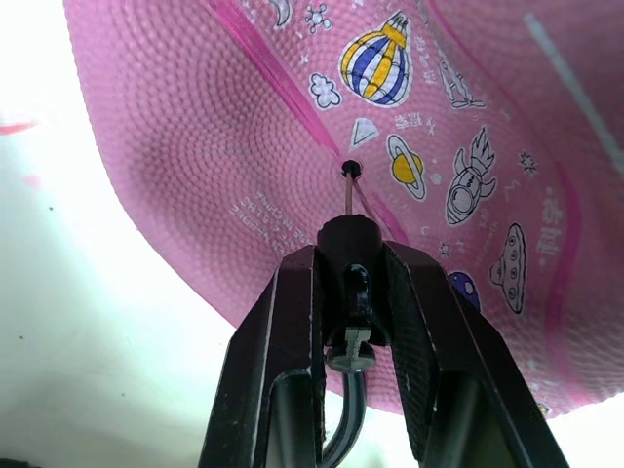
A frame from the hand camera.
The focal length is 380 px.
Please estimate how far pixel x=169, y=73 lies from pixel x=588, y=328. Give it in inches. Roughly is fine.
~4 inches

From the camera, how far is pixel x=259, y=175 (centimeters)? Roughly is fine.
~11 centimeters

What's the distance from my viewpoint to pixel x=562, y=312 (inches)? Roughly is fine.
~3 inches

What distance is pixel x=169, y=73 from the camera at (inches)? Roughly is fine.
~3 inches

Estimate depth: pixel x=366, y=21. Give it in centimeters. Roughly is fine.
~10 centimeters

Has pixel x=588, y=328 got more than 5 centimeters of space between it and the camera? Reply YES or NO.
YES

